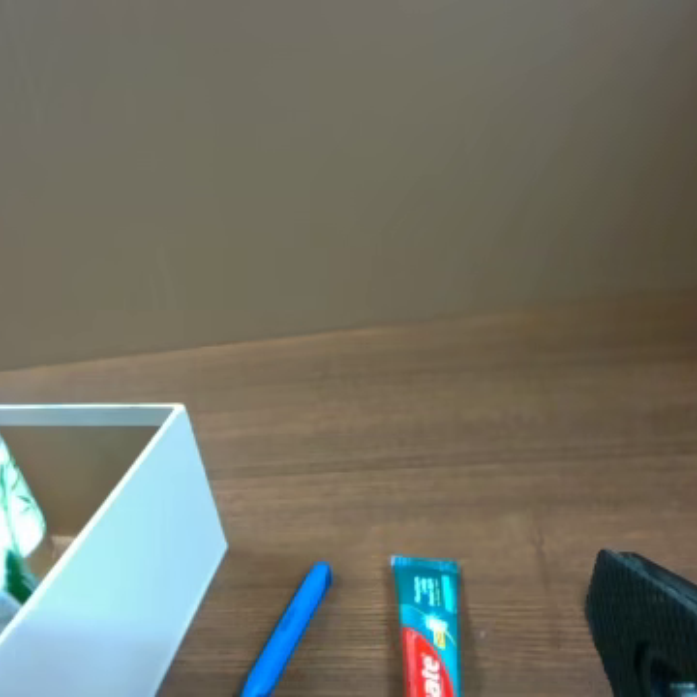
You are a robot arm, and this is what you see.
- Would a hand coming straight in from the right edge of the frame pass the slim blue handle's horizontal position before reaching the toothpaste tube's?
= no
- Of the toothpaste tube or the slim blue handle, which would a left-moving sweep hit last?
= the slim blue handle
